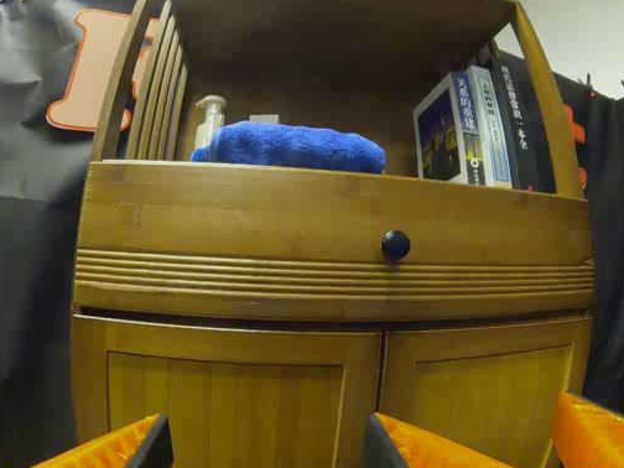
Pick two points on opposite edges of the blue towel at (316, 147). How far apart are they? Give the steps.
Actual size ≈ 16.5 cm
Opposite edges: (215, 141), (383, 152)
Apparent size = √((383 - 215)² + (152 - 141)²) = 168 px
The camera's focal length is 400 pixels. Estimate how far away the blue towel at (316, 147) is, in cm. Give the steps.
Depth = focal length × actual size / apparent size = 400 × 16.5 / 168 = 39.3 cm
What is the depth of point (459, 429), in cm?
31.5
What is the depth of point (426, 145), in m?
0.615
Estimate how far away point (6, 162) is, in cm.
59.6
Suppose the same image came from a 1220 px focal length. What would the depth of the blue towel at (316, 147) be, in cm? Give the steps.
Depth = focal length × actual size / apparent size = 1220 × 16.5 / 168 = 119.8 cm
